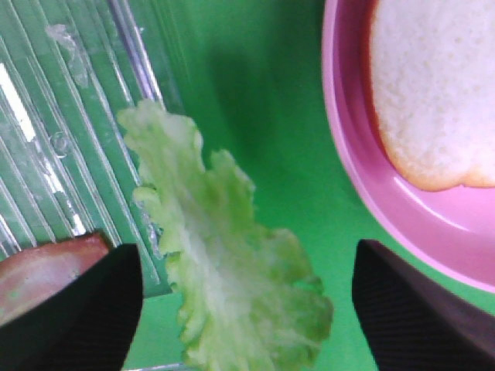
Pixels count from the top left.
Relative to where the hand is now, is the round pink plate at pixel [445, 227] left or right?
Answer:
right
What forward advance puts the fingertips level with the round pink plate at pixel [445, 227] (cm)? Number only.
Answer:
4.2
